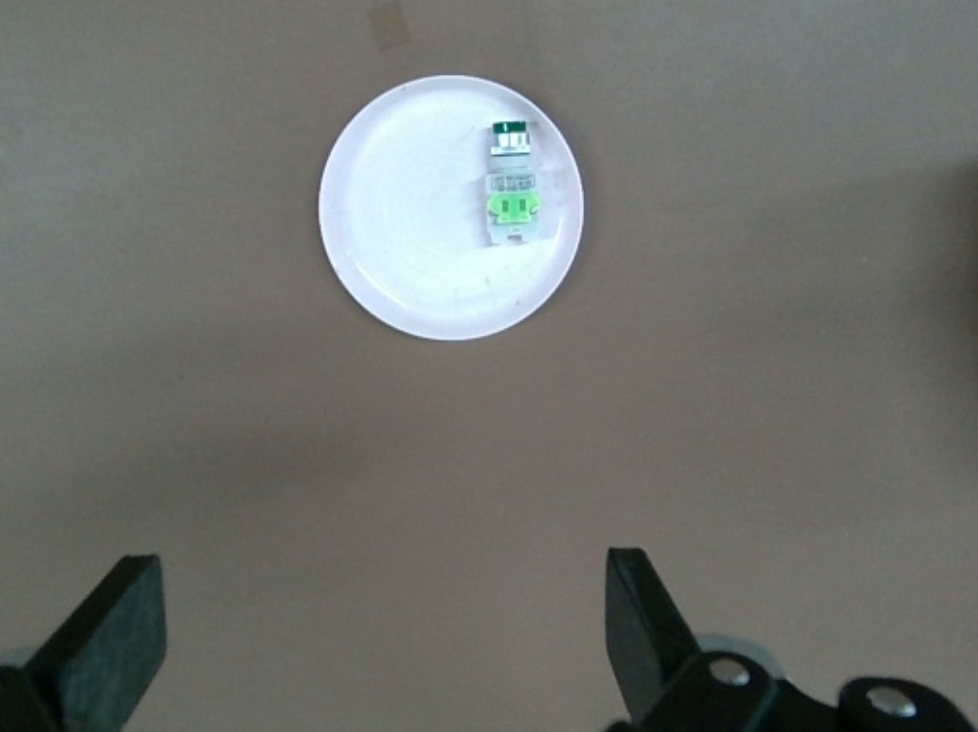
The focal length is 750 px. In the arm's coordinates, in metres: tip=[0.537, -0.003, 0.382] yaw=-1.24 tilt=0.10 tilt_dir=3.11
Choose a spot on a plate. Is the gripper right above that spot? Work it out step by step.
Plate: at (402, 188)
Going straight down, the gripper lands at: (441, 273)
Gap right in the image ≈ -0.026 m
Gap up in the image ≈ 0.062 m
Image right, in the arm's axes = (cos(yaw), sin(yaw)) = (cos(-1.24), sin(-1.24)) = (0.325, -0.946)
Image up, in the arm's axes = (-sin(yaw), cos(yaw)) = (0.946, 0.325)
Move = gap right × image right + gap up × image up = -0.026 × (0.325, -0.946) + 0.062 × (0.946, 0.325) = (0.050, 0.045) m
New position = tip + move = (0.537, -0.003) + (0.050, 0.045) = (0.587, 0.042) m
Distance to move = √(0.050² + 0.045²) = 0.067 m
Lined up (within 0.02 m)? 0.067 ≥ 0.02, so no
